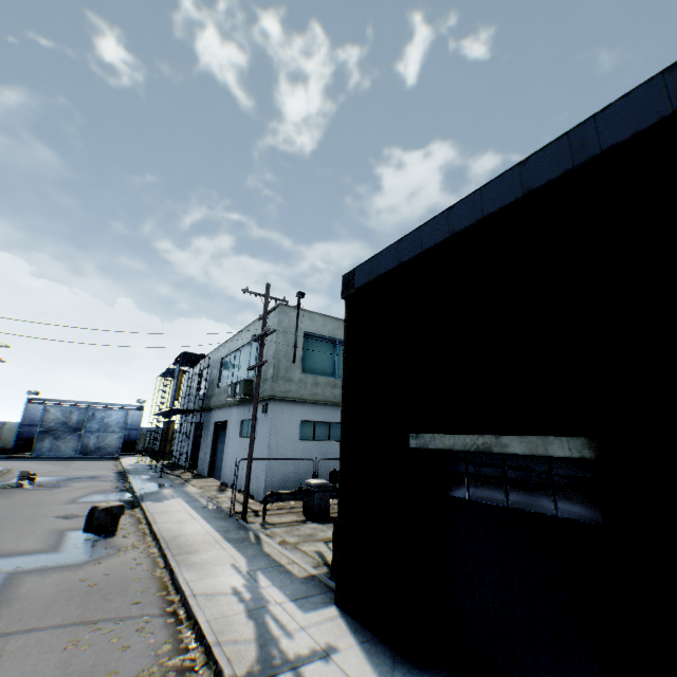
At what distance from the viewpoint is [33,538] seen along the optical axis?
10.5m

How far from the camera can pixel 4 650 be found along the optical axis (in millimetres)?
5273

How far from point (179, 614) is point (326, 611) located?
112 inches

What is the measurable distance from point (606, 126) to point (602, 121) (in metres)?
0.08

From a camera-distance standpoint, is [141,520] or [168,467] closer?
[141,520]

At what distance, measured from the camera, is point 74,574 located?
26.4 feet

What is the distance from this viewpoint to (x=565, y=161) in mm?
3070

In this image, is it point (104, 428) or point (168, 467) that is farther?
point (104, 428)

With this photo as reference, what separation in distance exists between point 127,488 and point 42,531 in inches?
369

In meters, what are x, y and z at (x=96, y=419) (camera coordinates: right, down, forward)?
(-29.16, 9.76, 40.84)

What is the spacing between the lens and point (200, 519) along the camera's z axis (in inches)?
500

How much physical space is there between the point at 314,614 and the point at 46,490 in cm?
1984

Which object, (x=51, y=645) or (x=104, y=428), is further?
(x=104, y=428)

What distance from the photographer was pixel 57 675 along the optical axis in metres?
4.78

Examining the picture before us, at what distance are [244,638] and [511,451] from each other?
204 inches

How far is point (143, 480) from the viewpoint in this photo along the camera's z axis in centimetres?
2177

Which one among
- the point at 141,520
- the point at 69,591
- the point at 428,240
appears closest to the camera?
the point at 428,240

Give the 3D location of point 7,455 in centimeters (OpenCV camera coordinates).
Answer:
(-3476, 1229, 3559)

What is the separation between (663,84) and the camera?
2.55m

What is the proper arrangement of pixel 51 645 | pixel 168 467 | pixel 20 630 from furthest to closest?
pixel 168 467 → pixel 20 630 → pixel 51 645

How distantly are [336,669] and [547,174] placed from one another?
678cm

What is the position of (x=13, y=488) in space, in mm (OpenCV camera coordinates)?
(-17882, 8229, 18609)

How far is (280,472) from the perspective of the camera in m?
16.6
